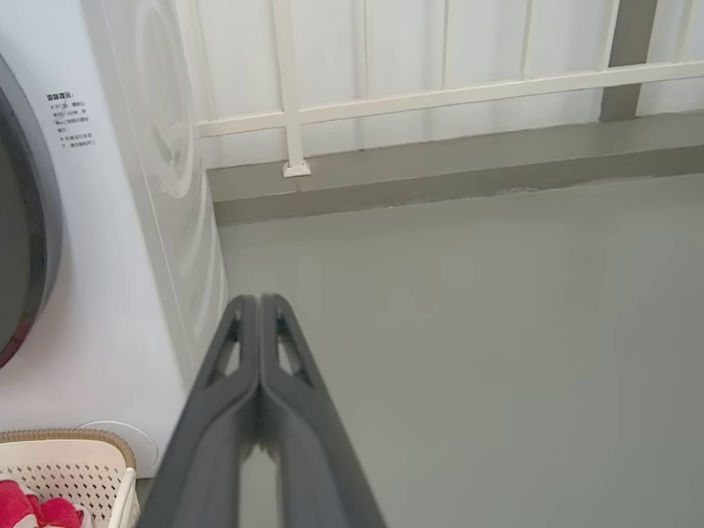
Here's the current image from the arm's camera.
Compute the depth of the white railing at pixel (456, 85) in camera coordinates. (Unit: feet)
4.3

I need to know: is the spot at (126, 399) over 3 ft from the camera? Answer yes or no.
No

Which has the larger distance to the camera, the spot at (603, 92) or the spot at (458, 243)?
spot at (603, 92)

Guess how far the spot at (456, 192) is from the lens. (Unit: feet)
4.2

